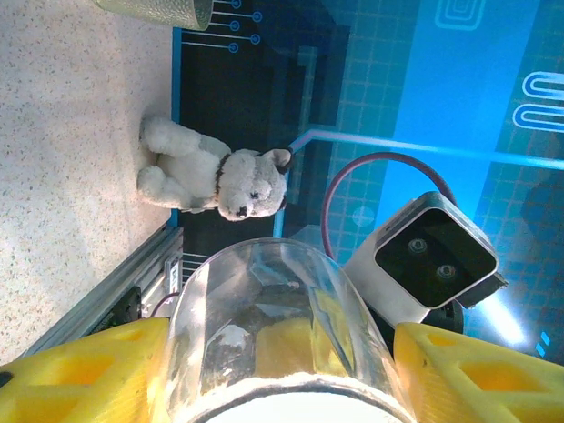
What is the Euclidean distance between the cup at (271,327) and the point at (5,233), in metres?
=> Straight line: 0.314m.
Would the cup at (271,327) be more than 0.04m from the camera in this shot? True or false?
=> True.
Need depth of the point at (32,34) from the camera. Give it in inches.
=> Roughly 11.5in from the viewpoint.
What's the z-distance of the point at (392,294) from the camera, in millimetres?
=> 181mm from the camera.
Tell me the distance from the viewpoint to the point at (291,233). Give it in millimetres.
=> It's 751mm away.
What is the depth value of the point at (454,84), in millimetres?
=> That's 631mm.
